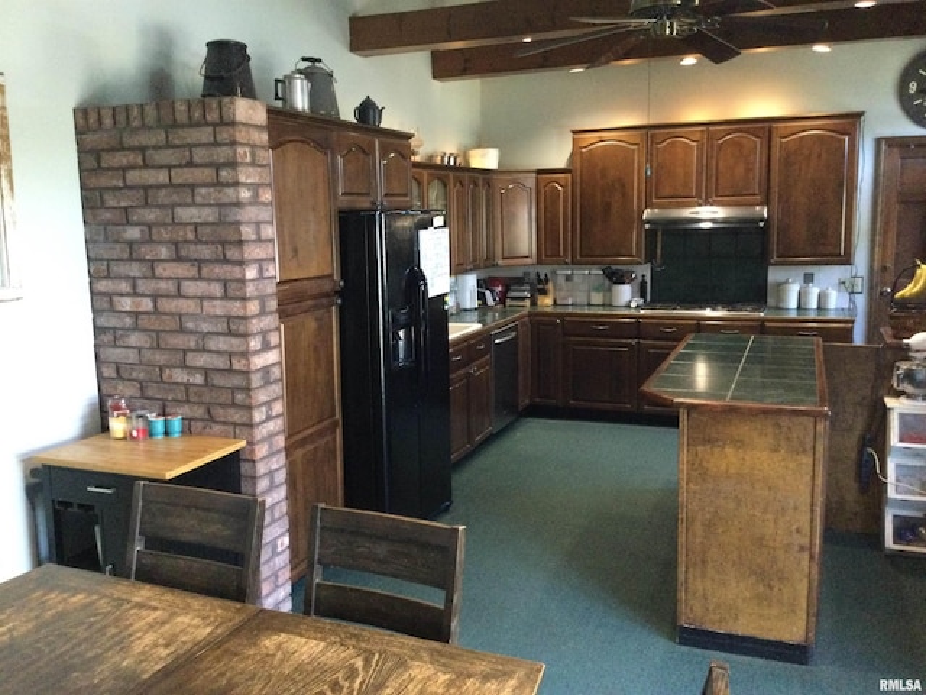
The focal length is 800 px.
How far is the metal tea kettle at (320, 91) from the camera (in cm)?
381.8
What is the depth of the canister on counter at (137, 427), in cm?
311.7
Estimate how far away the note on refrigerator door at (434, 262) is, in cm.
421.5
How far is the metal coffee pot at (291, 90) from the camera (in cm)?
358.4
